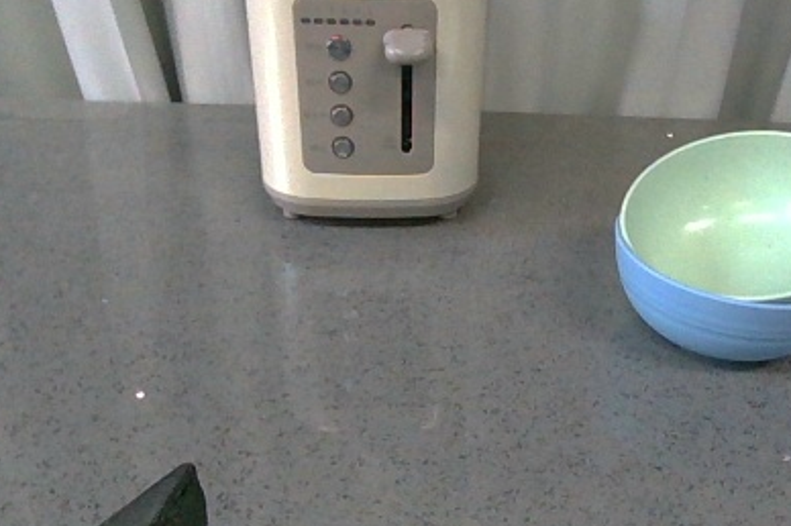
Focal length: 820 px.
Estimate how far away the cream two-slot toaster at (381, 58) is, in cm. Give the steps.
Actual size ~ 14.1 cm
Edges: (251, 58), (482, 58)
Apparent size = 482 - 251 = 231 px
Distance from the camera = focal length * actual size / apparent size = 820 * 14.1 / 231 = 50.1 cm
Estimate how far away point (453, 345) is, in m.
0.444
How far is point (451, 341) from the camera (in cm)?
44.8
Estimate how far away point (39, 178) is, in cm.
61.7
